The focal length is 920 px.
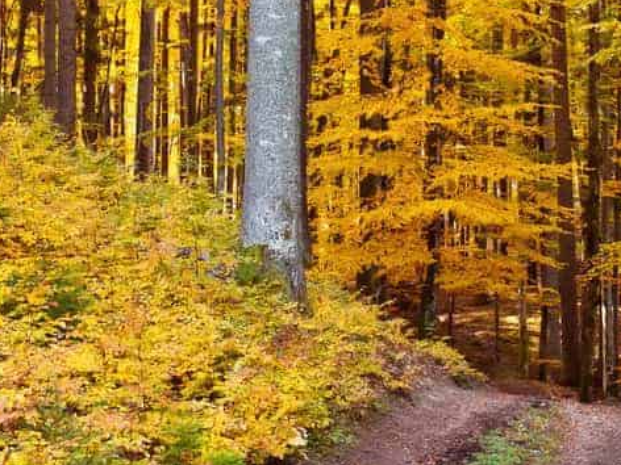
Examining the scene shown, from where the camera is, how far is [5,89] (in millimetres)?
21898

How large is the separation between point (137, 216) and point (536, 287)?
2379 cm

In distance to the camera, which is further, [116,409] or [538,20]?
[538,20]

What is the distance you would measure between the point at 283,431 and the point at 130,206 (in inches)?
300

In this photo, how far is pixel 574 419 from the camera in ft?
48.3

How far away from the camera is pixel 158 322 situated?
28.0 ft

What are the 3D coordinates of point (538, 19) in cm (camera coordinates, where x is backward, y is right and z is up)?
(-1900, 483, 452)

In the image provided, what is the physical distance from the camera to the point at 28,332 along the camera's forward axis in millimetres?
7210

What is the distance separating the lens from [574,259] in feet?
72.8

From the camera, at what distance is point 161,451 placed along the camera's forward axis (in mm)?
6660

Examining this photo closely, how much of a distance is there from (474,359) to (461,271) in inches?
270

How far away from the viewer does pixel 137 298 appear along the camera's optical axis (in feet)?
30.2

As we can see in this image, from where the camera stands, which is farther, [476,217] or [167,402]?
[476,217]

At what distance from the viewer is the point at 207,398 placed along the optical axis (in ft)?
26.1

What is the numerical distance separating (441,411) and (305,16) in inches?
422

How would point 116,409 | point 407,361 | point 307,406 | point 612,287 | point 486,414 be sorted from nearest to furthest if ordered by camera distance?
1. point 116,409
2. point 307,406
3. point 486,414
4. point 407,361
5. point 612,287

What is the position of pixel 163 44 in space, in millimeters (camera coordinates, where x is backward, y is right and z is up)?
(-32965, -5224, 6766)

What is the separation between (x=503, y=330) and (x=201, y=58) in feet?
51.6

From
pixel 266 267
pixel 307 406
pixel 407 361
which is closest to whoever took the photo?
pixel 307 406

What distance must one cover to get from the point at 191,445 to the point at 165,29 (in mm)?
30638

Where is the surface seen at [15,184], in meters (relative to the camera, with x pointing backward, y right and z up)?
(-11.87, -3.73, 0.62)

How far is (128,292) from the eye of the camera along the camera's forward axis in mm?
9229

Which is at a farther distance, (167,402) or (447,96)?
(447,96)
